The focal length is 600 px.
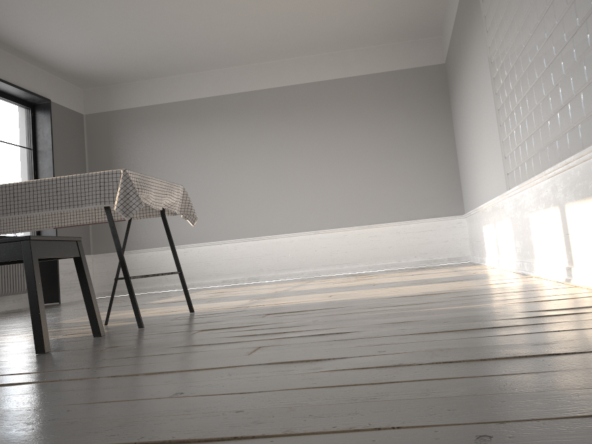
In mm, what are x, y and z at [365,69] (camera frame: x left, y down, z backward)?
(-934, -2069, -7932)

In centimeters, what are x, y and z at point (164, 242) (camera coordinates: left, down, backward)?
(181, 27, -832)

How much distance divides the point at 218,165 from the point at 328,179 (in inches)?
60.8

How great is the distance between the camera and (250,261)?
8.09m

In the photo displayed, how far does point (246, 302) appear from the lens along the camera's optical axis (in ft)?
13.6

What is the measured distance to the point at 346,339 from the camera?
1856mm

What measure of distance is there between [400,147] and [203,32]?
289 cm

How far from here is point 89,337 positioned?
280 centimetres

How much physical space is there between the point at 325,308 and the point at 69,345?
3.84 ft

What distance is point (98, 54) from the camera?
734cm

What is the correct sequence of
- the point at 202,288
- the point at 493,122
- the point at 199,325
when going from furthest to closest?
the point at 202,288 → the point at 493,122 → the point at 199,325

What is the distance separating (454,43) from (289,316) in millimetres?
4801

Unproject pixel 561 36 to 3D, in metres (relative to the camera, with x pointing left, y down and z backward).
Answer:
(-1.18, -0.82, -2.58)

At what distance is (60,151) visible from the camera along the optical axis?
794 centimetres

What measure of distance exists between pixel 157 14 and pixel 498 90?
383 cm

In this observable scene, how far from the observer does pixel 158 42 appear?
711 centimetres

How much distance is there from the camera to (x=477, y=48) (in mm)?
5022

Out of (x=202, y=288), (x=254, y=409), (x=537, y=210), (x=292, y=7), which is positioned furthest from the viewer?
(x=202, y=288)

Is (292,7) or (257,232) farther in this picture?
(257,232)

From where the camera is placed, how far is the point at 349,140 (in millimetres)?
7932

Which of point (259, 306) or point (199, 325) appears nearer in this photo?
point (199, 325)

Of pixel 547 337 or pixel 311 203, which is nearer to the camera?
pixel 547 337

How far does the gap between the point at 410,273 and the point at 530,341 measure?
439 cm
